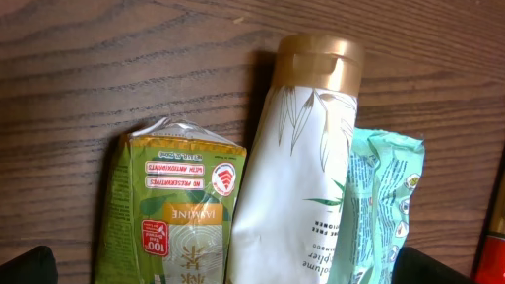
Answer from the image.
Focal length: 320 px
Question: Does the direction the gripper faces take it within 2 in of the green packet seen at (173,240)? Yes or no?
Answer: Yes.

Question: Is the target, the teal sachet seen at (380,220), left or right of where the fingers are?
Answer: right

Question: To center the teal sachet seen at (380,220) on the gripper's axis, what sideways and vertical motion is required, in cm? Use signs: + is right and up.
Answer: [10.6, -5.9]

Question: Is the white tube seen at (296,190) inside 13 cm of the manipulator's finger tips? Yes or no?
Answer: Yes.

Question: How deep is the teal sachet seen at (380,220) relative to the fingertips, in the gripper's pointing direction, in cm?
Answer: 9.6

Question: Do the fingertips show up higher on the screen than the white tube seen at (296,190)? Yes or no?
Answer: No.

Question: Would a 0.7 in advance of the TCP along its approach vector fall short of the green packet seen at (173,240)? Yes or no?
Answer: Yes.

